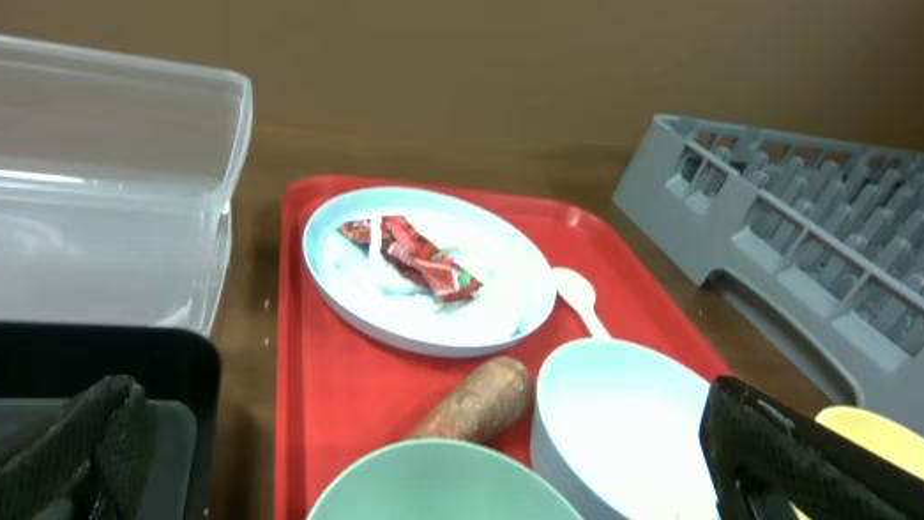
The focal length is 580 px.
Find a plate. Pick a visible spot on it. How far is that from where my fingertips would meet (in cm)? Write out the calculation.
Where the fingertips would meet: pixel (422, 407), depth ≈ 9.5 cm
Plate: pixel (518, 301), depth ≈ 41.0 cm
Ahead = object depth - fingertip depth = 41.0 - 9.5 = 31.5 cm
Right of the fingertips ≈ 6.6 cm
Down from the fingertips ≈ 3.6 cm
Total distance = √(ahead² + right² + down²) = √(31.5² + 6.6² + 3.6²) = 32.4 cm
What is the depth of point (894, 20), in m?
0.697
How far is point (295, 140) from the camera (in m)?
0.573
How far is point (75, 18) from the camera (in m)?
0.505
